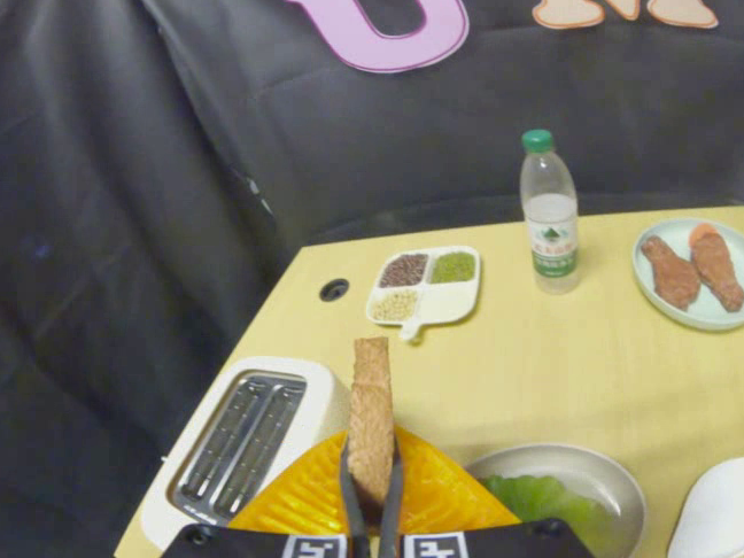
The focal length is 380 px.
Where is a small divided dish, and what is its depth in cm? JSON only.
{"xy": [415, 303], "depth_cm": 49.7}
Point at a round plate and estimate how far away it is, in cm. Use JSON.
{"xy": [593, 475], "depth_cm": 23.7}
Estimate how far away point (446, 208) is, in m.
0.690
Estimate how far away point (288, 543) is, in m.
0.063
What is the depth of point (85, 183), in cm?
51.2
